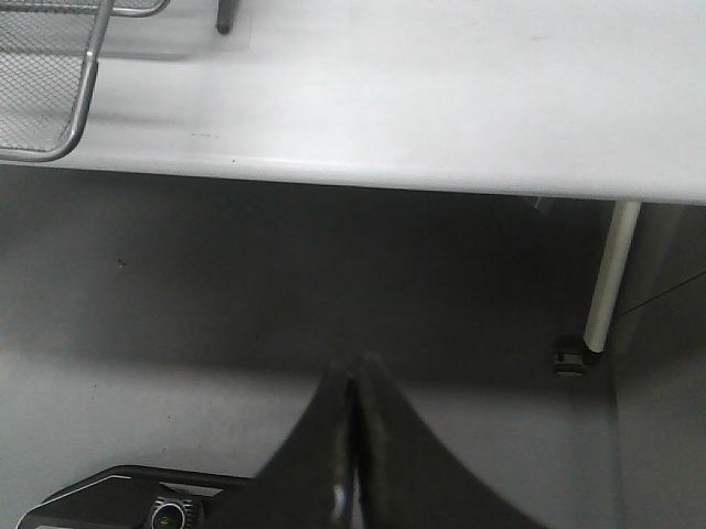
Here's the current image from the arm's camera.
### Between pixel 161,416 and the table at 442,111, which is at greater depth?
Pixel 161,416

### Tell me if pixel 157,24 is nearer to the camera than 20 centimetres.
No

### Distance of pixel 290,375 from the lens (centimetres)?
107.5 centimetres

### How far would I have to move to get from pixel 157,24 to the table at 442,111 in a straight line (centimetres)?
23.6 centimetres

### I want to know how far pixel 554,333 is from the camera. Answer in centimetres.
105.6 centimetres

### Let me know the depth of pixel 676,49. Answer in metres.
0.419 metres

